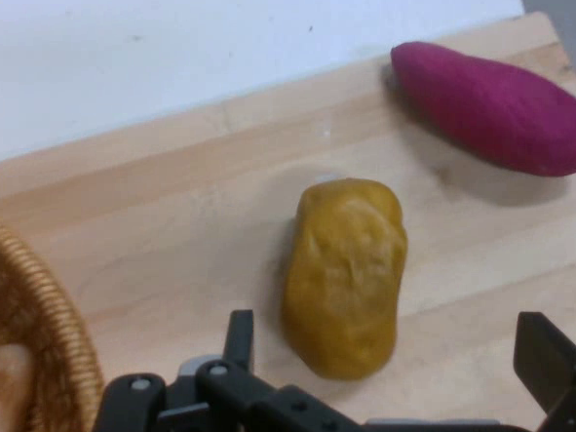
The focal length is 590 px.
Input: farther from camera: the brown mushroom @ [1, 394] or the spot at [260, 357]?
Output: the spot at [260, 357]
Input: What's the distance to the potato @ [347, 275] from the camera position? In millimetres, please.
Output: 262 millimetres
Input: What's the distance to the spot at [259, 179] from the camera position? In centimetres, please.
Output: 31.8 centimetres
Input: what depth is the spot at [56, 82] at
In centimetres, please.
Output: 33.0 centimetres
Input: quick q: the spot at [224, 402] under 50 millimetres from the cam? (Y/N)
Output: N
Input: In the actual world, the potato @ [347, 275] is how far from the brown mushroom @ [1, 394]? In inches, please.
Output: 6.0 inches
